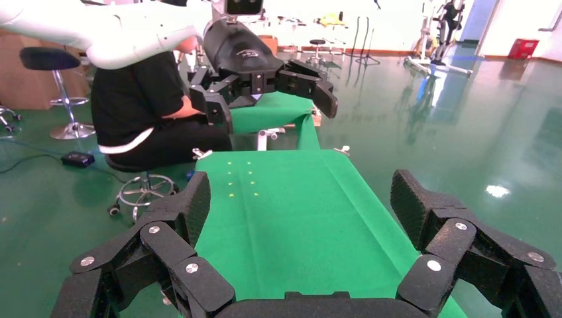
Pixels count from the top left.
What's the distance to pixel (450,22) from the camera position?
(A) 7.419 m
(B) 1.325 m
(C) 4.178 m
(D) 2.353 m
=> (C) 4.178 m
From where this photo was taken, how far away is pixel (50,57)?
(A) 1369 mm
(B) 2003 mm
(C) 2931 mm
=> (B) 2003 mm
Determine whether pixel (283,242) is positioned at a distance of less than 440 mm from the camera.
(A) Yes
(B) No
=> (B) No
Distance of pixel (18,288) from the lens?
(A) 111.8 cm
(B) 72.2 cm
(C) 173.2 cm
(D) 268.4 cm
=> (A) 111.8 cm
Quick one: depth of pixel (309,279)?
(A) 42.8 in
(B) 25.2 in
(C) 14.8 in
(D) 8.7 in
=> (B) 25.2 in
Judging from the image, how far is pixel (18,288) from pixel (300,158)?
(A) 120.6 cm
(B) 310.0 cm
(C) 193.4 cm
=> (A) 120.6 cm
